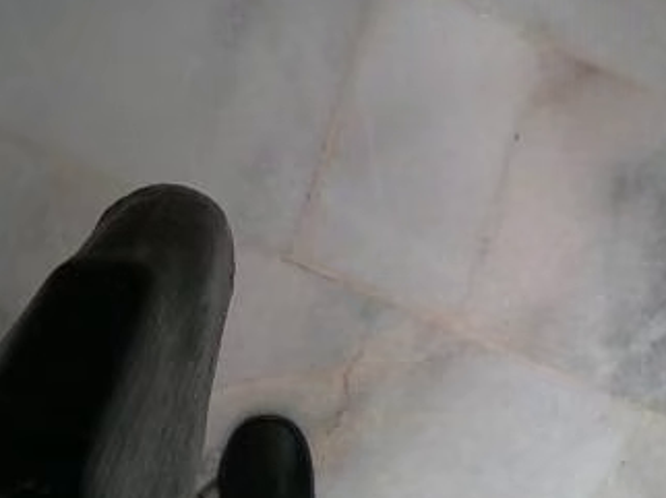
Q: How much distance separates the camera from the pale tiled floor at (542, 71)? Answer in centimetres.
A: It's about 68.9 cm away.
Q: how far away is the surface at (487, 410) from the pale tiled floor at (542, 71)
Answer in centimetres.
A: Best guess: 28.4 cm.
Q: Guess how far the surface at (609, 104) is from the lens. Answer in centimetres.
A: I'd estimate 69.0 cm.
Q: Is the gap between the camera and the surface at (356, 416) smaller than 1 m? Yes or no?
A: Yes.
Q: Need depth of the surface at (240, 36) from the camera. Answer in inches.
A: Close to 26.7 in.
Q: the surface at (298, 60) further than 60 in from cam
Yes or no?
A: No.
